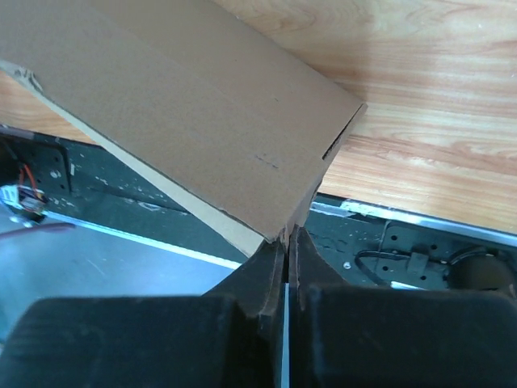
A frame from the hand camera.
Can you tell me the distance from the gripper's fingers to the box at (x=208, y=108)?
0.07 metres.
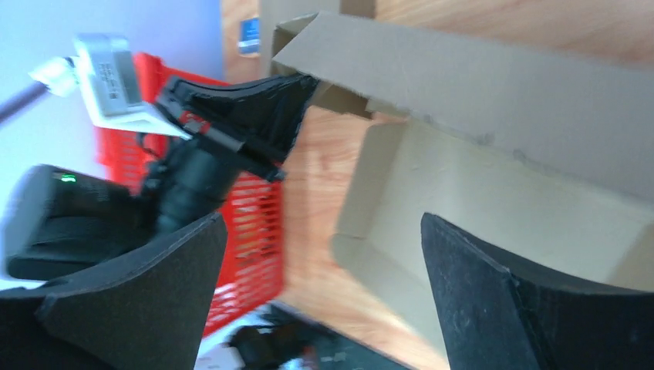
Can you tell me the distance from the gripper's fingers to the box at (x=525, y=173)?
0.28 metres.
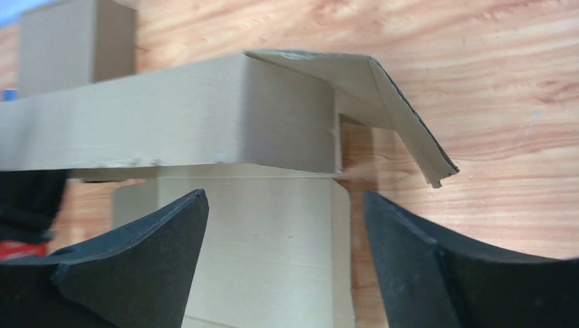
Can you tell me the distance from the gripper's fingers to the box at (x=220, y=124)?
0.05 metres.
